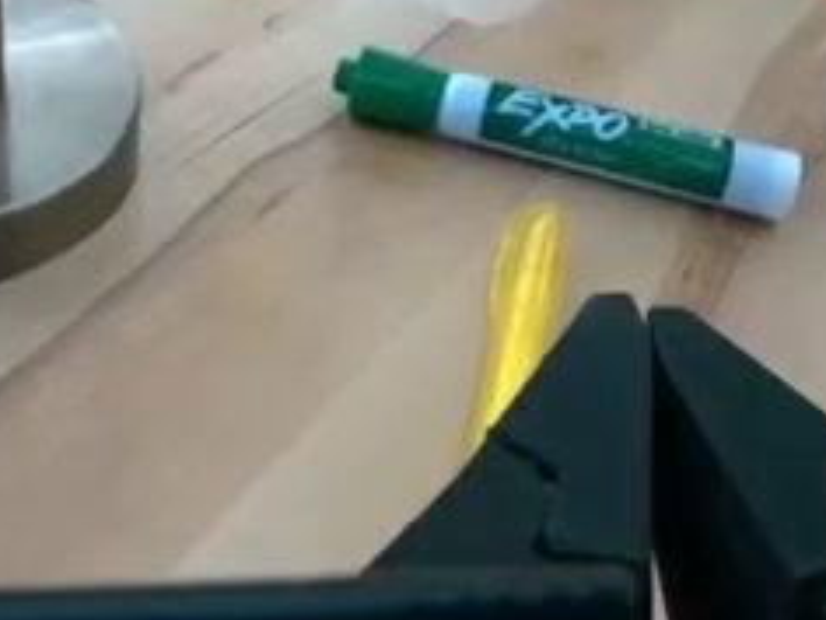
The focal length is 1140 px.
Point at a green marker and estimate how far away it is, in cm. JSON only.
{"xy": [575, 134], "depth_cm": 28.5}
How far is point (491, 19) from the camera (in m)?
0.349
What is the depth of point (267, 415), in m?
0.210
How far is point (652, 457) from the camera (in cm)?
7.8
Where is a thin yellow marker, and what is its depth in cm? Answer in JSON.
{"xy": [526, 292], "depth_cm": 24.1}
